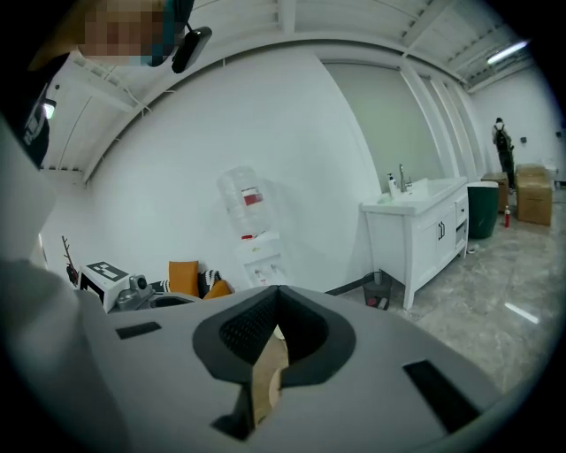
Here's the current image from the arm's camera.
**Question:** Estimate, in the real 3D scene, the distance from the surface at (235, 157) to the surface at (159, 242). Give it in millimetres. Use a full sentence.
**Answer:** The vector from the surface at (235, 157) to the surface at (159, 242) has a length of 1196 millimetres.

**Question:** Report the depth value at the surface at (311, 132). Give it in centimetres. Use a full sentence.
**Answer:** The surface at (311, 132) lies at roughly 96.3 centimetres from the camera.

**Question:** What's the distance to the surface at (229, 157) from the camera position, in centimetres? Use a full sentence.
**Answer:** The surface at (229, 157) is at a depth of 100.5 centimetres.

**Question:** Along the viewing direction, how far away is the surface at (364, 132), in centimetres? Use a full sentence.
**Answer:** From the lens, the surface at (364, 132) is about 106.3 centimetres away.

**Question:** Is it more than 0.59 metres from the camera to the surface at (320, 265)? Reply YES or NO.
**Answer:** YES.

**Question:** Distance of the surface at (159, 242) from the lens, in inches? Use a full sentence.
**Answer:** The distance from the camera to the surface at (159, 242) is 44.2 inches.

